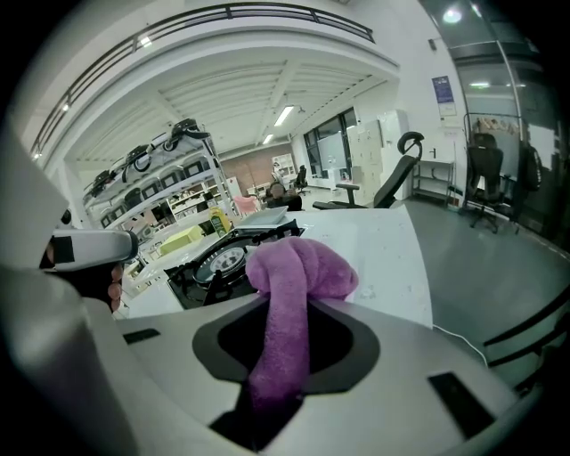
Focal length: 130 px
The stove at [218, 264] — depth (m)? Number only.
0.224
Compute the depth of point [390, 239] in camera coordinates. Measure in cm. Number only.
26.0
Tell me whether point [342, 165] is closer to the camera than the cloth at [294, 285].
no
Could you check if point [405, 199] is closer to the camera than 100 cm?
no
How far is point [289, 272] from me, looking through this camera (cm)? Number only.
8.8
